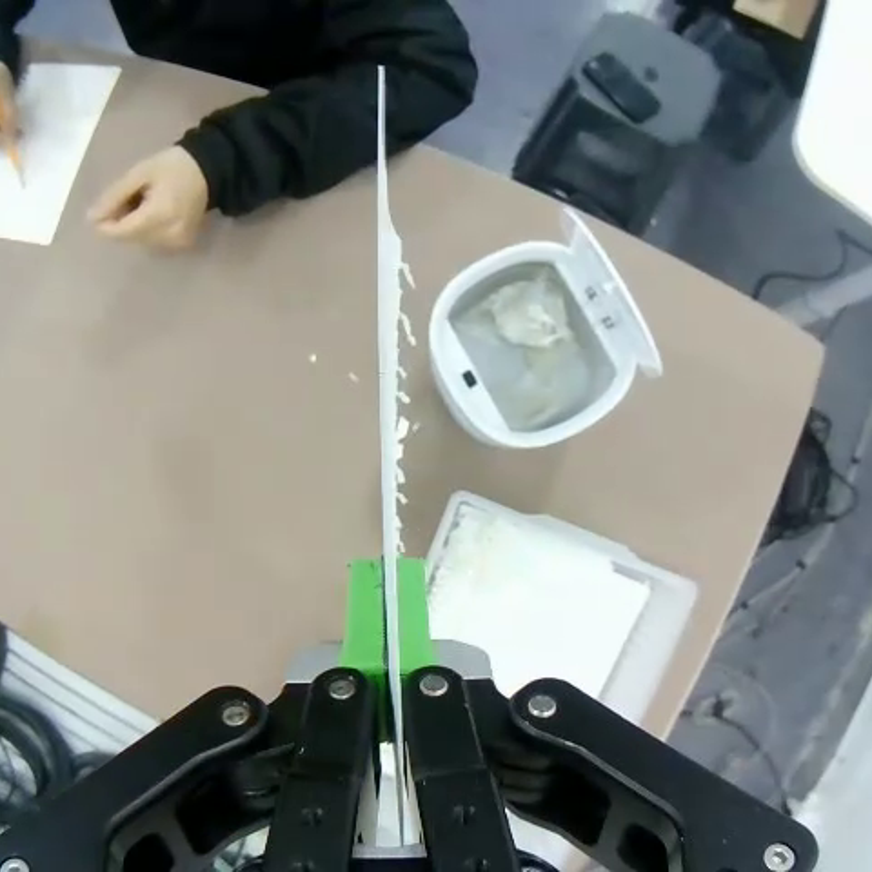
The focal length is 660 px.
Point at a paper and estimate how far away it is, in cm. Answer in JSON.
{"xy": [60, 95], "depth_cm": 55.7}
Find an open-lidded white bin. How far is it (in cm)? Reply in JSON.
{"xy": [542, 340], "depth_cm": 47.6}
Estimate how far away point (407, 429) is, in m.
0.565
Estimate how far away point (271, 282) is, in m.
0.564
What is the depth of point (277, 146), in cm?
50.2
